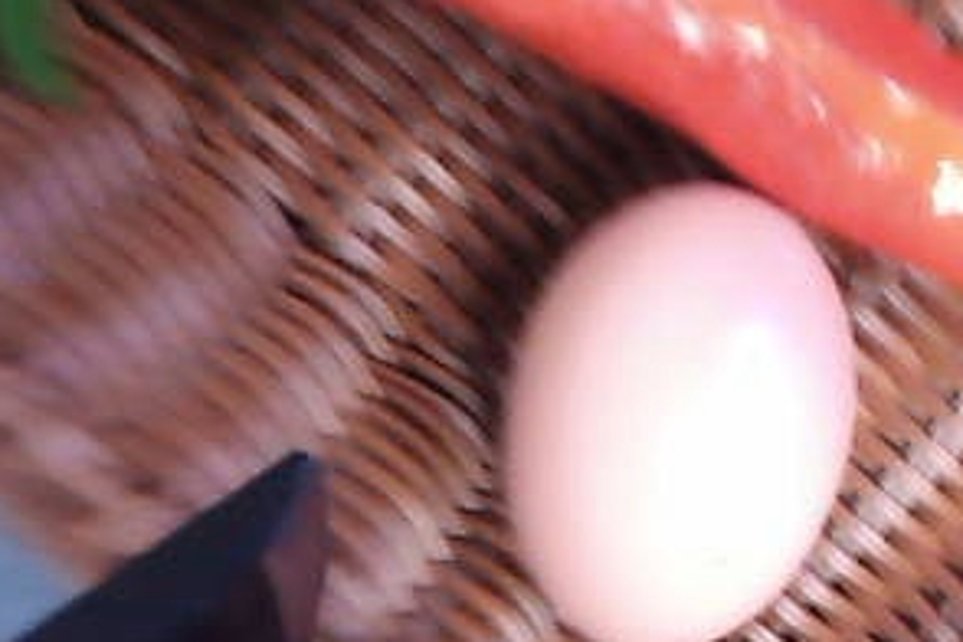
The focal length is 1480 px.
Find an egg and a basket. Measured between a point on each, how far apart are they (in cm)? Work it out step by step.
Egg: at (682, 375), depth ≈ 17.8 cm
Basket: at (302, 201), depth ≈ 21.7 cm
Gap in the image plane ≈ 5.9 cm
Depth gap = 21.7 - 17.8 = 3.9 cm
Distance = √(gap in the image plane² + depth gap²) = √(5.9² + 3.9²) = 7.1 cm
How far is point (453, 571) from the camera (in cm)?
19.2
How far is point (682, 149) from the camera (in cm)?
21.7
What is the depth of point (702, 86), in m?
0.189
